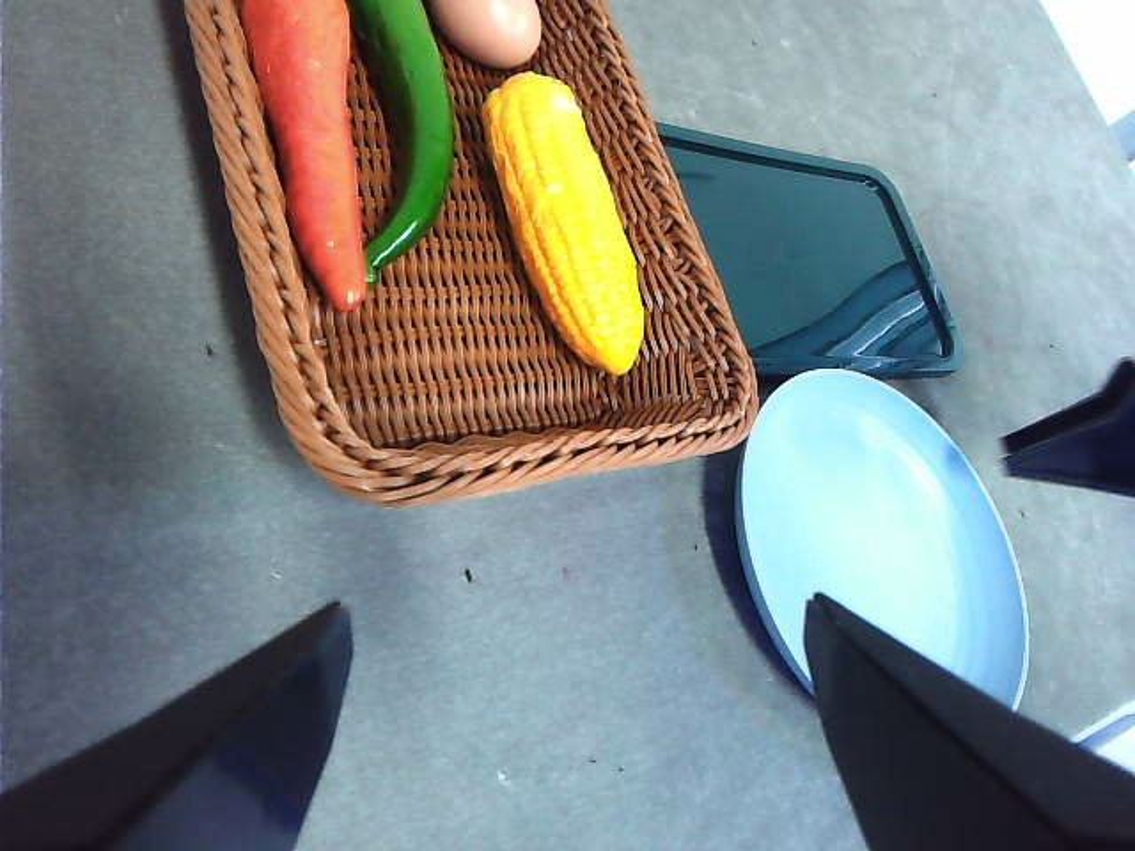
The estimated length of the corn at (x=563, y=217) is 138 mm.
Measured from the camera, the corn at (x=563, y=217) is 341 mm away.
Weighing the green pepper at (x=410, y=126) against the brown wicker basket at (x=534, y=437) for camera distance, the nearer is the brown wicker basket.
